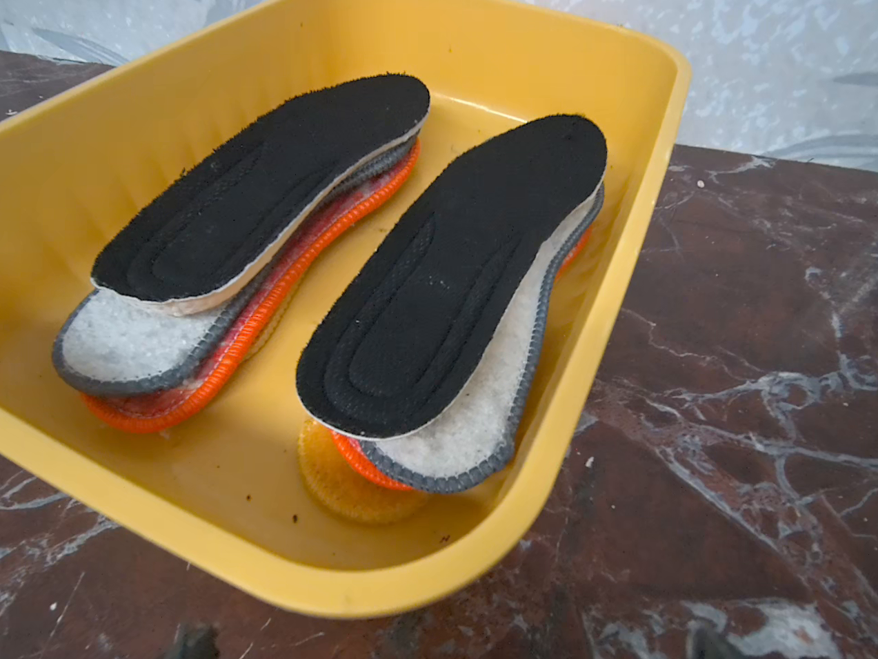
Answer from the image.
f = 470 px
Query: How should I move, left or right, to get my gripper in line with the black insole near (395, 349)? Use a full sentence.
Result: The black insole near (395, 349) is positioned to the gripper's left.
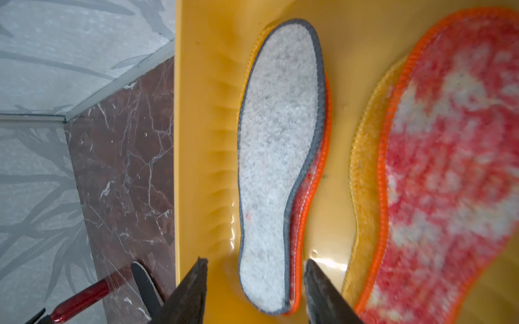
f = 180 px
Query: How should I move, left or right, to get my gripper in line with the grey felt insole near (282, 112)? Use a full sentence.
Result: The grey felt insole near (282, 112) is positioned to the gripper's right.
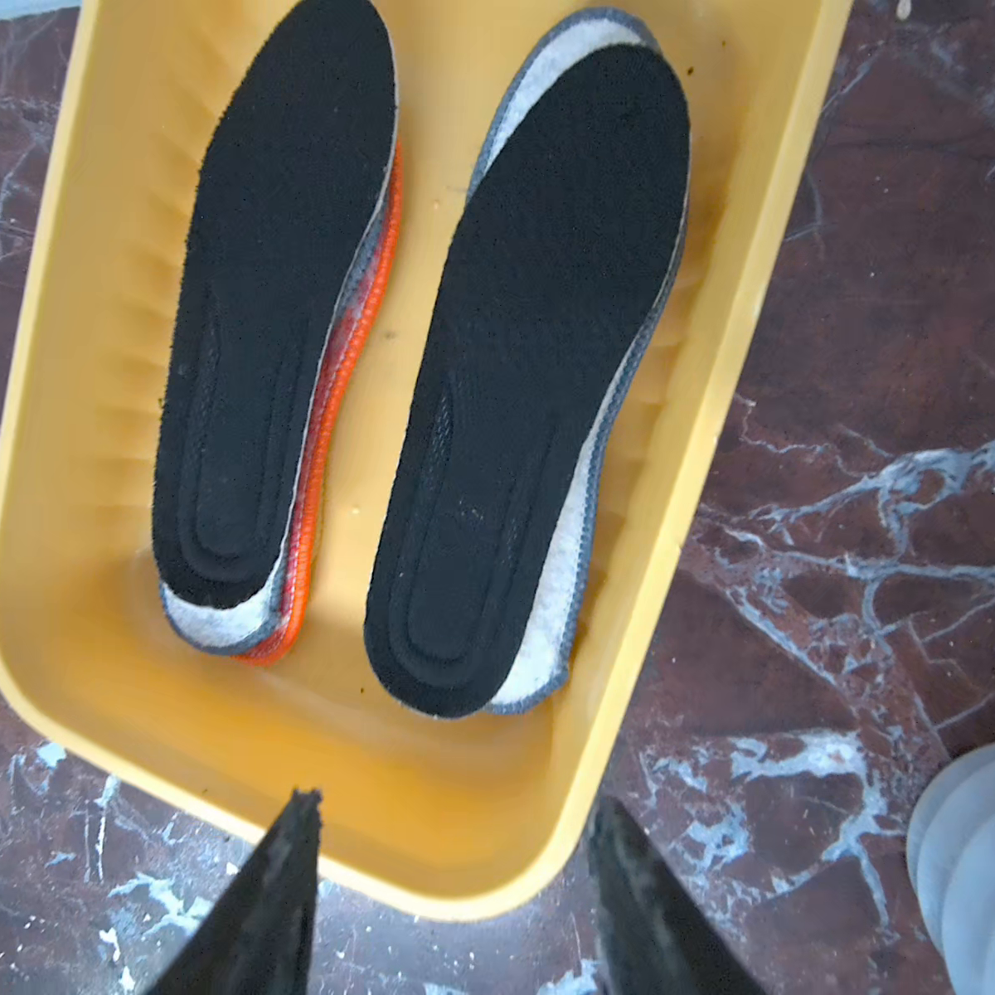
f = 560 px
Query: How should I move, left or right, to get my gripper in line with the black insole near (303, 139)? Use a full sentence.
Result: The black insole near (303, 139) is positioned to the gripper's left.
